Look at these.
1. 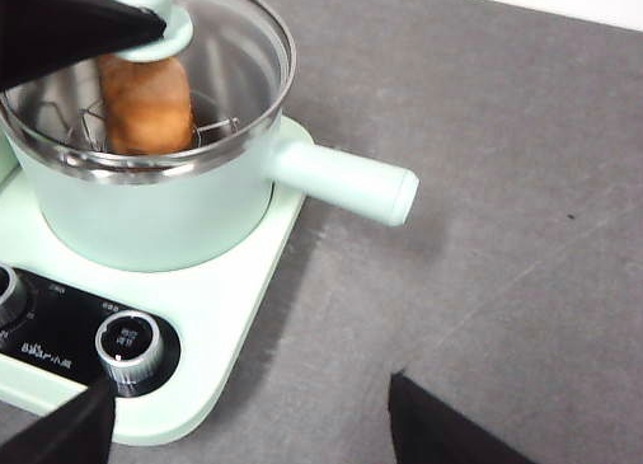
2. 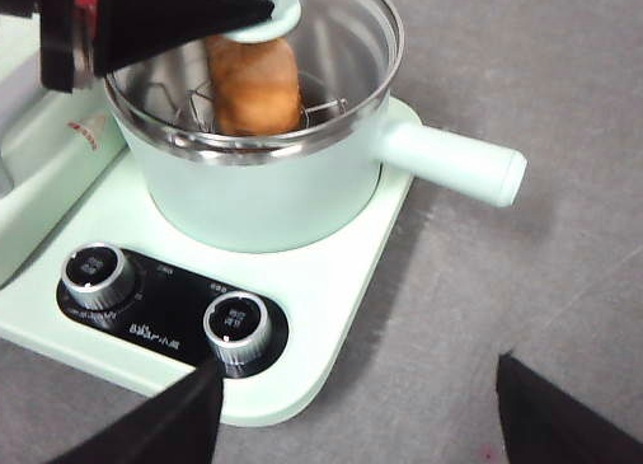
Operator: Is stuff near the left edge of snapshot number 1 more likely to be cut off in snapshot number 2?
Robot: no
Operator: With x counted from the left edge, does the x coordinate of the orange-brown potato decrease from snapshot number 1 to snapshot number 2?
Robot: no
